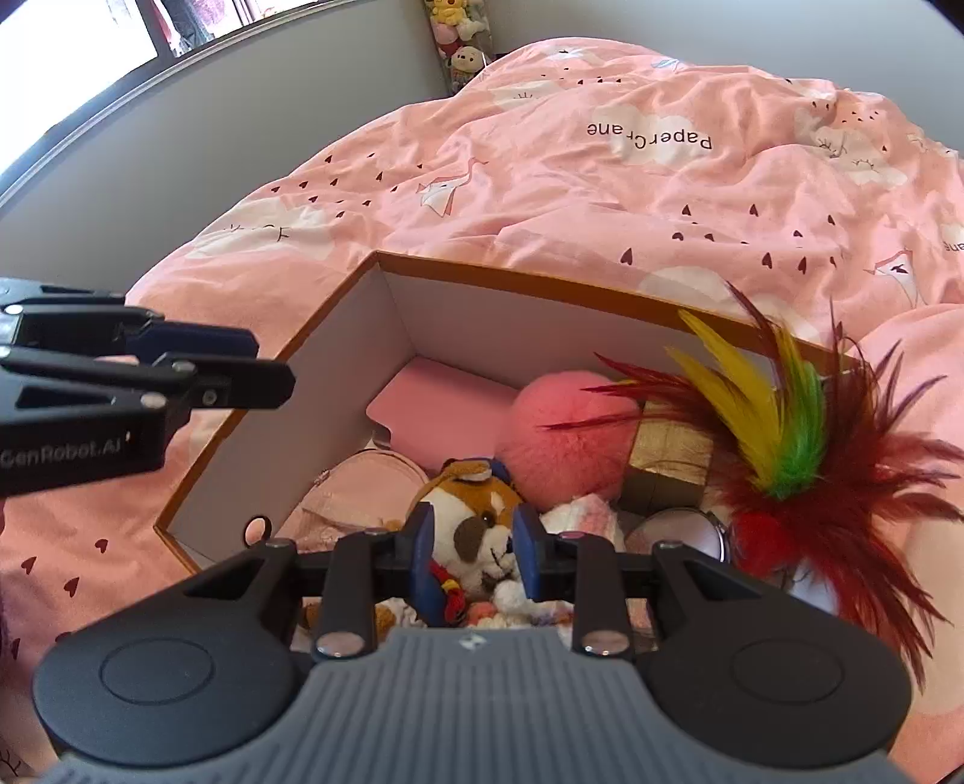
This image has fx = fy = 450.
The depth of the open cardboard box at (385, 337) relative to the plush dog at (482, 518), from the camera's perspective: farther.
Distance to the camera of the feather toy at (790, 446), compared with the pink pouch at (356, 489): closer.
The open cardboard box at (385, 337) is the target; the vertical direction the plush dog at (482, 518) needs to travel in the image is up.
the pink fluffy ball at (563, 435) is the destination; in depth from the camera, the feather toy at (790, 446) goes farther
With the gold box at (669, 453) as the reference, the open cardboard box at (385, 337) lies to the left in the picture.
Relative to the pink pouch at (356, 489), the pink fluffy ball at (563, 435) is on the right in the image.
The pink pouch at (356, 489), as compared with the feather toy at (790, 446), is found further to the left in the image.
